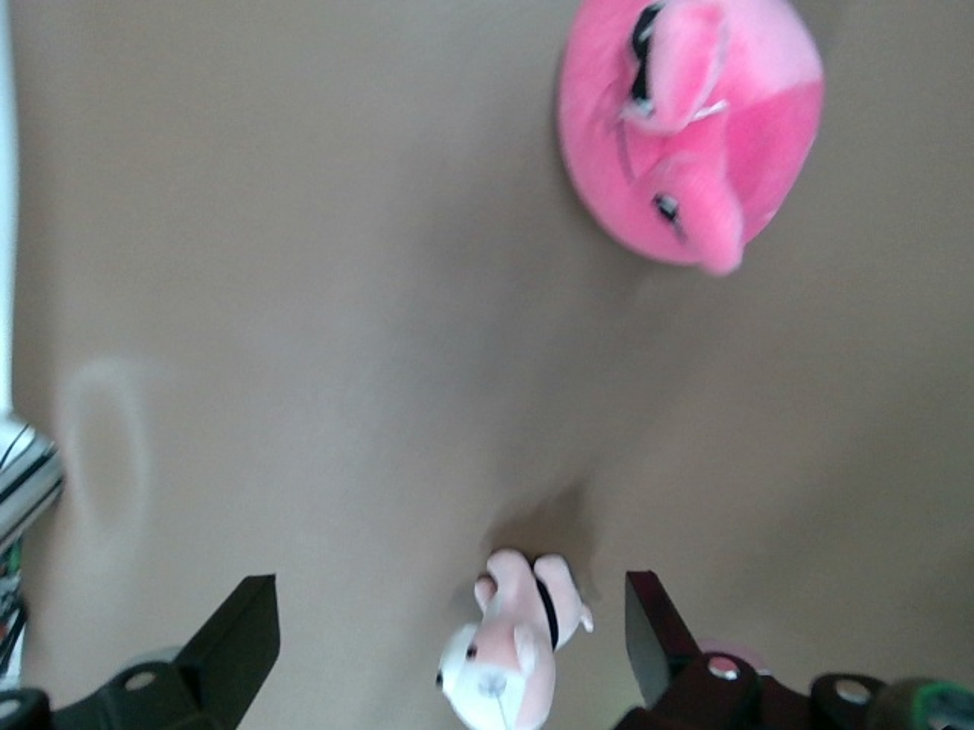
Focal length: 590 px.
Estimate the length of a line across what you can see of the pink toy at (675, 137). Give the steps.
True size ≈ 14.7 cm
Edge pixels: (560, 137), (813, 137)
Apparent size = 813 - 560 = 253 px
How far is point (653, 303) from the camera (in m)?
0.505
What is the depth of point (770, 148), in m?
0.309
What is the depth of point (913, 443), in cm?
57.2
